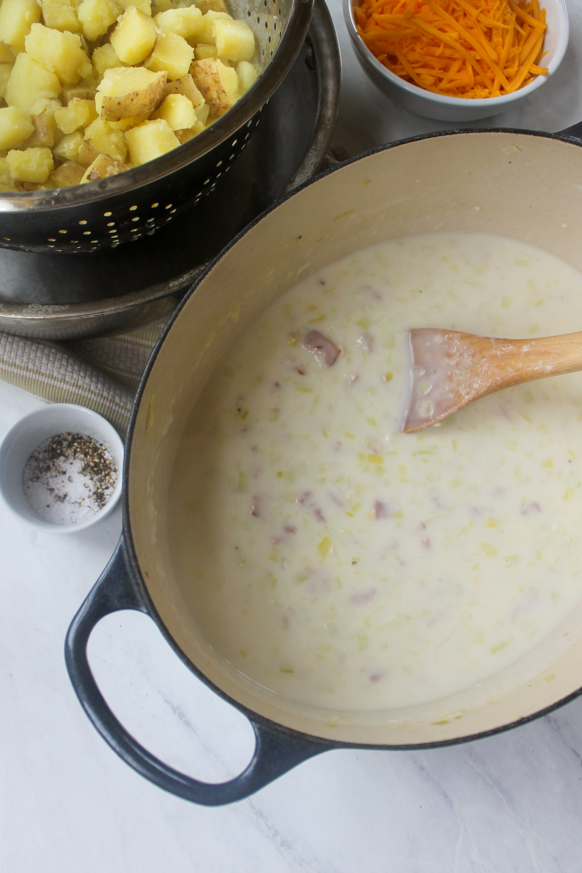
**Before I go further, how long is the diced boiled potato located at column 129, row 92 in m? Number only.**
0.034

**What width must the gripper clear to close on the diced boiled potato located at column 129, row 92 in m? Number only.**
0.023

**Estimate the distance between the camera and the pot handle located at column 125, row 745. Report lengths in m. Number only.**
0.380

